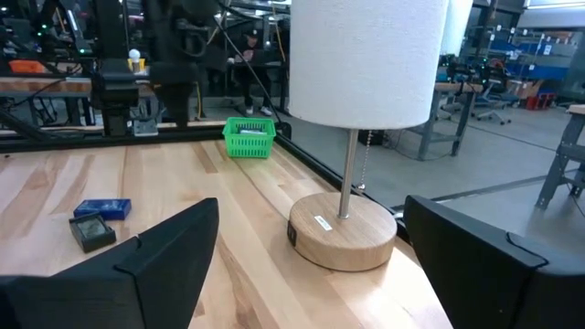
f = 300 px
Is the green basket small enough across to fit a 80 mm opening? No.
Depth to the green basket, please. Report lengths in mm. 642 mm.
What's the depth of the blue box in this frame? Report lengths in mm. Around 400 mm.
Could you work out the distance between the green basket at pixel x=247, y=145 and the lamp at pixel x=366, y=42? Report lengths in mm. It's about 427 mm.
